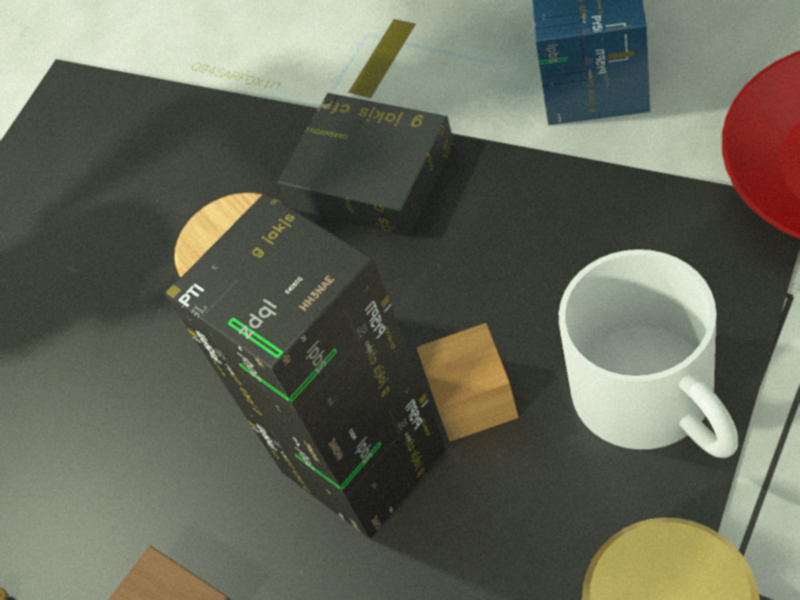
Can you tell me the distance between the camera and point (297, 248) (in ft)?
1.83

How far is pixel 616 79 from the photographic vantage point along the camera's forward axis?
786 mm

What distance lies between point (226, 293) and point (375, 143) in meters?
0.28

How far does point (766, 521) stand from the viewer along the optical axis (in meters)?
0.65

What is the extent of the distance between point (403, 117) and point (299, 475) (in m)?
0.26

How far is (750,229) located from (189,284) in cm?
36.2

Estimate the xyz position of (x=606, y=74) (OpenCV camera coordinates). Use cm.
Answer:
(13.1, -14.3, 78.2)

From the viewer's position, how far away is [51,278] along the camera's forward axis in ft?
2.74

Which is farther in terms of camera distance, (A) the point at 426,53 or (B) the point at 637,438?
(A) the point at 426,53

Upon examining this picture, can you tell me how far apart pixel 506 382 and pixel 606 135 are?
217 mm

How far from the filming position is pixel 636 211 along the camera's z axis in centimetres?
77.0

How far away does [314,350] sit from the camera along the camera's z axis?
0.55 meters

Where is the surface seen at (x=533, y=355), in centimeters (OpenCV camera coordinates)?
(7.9, 3.3, 72.9)

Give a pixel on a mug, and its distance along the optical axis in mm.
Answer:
(643, 337), 717 mm

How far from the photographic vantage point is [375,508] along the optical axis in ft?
2.21

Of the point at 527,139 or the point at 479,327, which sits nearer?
the point at 479,327

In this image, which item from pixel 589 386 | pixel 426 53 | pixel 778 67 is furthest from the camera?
pixel 426 53

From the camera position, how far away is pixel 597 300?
68.8 centimetres
